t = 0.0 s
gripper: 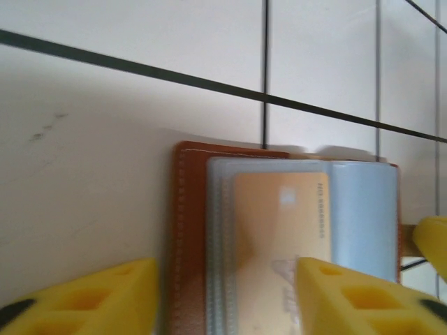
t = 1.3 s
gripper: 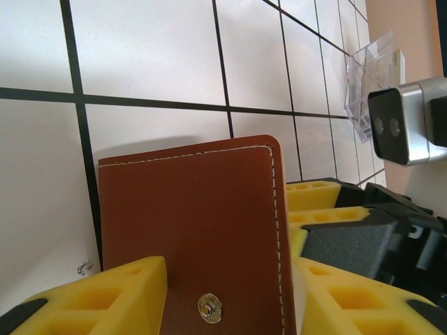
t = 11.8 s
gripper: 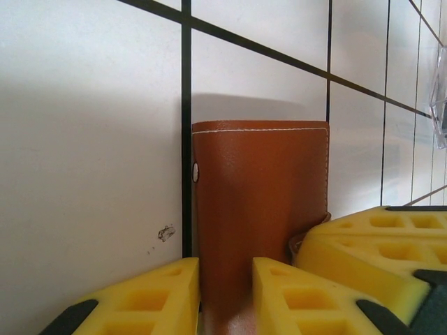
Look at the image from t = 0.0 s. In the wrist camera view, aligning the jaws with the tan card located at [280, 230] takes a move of 2.2 cm right and 0.2 cm up.
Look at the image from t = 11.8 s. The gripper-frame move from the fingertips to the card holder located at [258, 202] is 1.1 cm right, 2.0 cm up and 1.1 cm forward.
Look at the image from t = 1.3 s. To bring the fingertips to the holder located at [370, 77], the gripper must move 21.1 cm right, 1.6 cm up and 34.6 cm forward.
